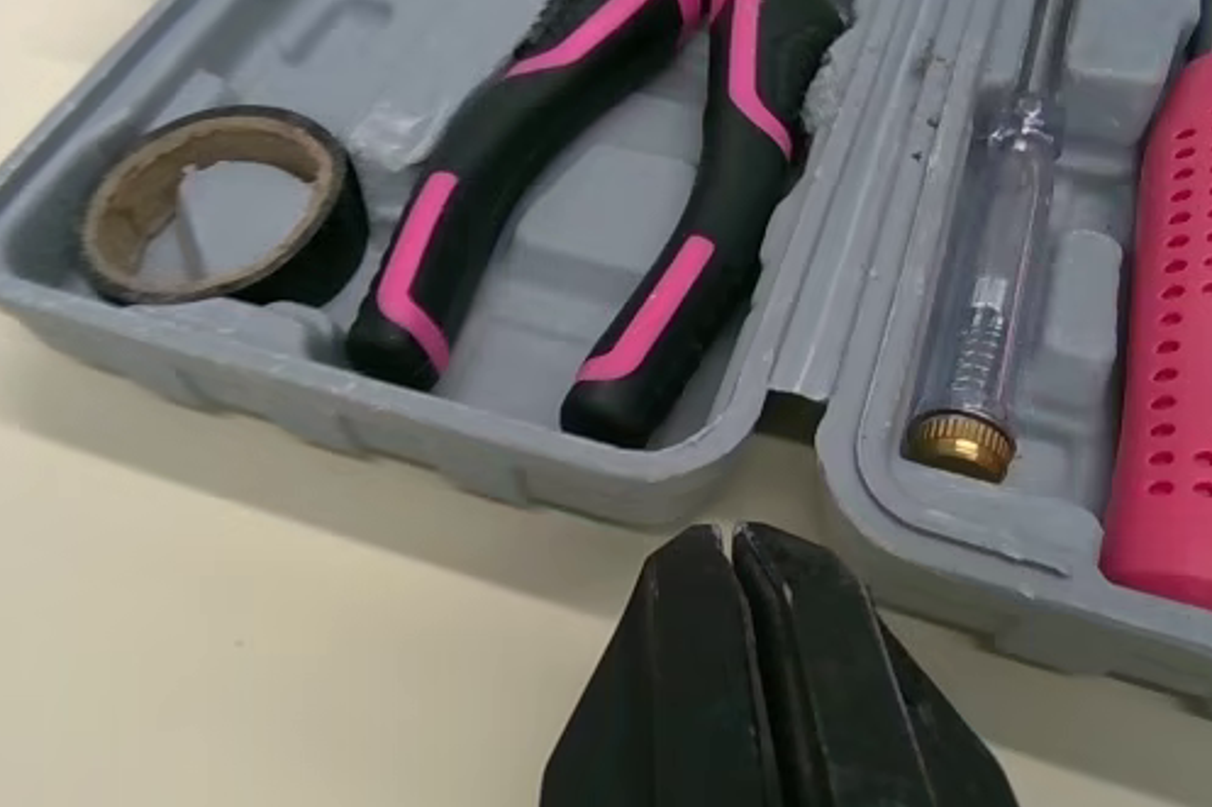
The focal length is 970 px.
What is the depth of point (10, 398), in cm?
14.8
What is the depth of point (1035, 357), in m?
0.132
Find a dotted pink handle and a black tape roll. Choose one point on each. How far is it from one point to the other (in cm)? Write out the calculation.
Dotted pink handle: at (1205, 530), depth ≈ 11.0 cm
Black tape roll: at (310, 264), depth ≈ 14.3 cm
Offset across the image ≈ 12.0 cm
Depth offset = 14.3 - 11.0 = 3.3 cm
Distance = sqrt(offset across the image^2 + depth offset^2) = sqrt(12.0^2 + 3.3^2) = 12.4 cm
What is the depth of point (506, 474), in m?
0.125
